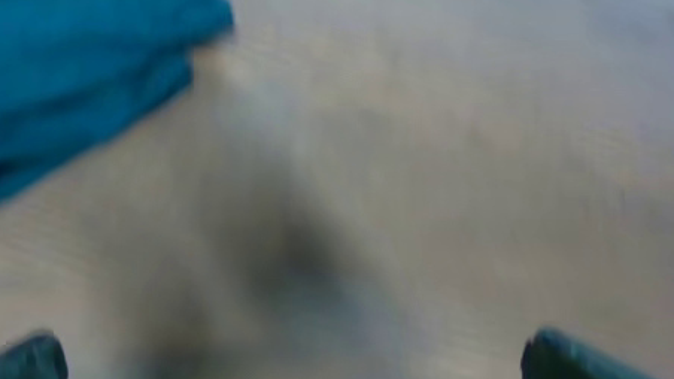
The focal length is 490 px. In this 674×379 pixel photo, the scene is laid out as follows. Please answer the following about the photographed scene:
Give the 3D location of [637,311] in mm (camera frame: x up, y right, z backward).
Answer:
(-80, 196, -333)

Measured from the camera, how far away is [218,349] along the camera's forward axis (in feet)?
0.822

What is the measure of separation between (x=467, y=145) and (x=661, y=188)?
0.532 feet

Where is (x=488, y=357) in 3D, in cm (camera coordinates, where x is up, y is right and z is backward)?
(-9.7, 8.7, -28.9)

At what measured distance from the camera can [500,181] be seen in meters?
0.363

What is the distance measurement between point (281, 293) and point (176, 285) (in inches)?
2.30

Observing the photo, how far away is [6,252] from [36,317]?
42 mm

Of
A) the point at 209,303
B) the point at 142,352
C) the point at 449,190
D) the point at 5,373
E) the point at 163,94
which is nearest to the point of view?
the point at 5,373

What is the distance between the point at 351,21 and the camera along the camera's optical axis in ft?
1.359

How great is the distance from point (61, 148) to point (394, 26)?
0.285 meters

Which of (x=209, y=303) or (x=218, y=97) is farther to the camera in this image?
(x=218, y=97)

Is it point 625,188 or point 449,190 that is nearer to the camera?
point 449,190

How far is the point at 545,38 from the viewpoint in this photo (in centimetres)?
46.9

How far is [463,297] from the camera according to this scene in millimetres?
305

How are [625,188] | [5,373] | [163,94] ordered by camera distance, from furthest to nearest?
[625,188]
[163,94]
[5,373]

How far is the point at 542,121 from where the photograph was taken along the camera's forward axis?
16.02 inches

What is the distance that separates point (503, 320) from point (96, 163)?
267mm

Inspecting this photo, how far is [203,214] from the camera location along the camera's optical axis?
0.288 m

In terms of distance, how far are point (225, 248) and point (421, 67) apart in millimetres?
227

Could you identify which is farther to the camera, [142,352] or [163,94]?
[163,94]

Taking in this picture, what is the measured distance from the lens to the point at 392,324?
0.931 ft

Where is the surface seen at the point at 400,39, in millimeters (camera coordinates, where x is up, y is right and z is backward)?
(128, 53, -418)

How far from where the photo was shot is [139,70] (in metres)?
0.314
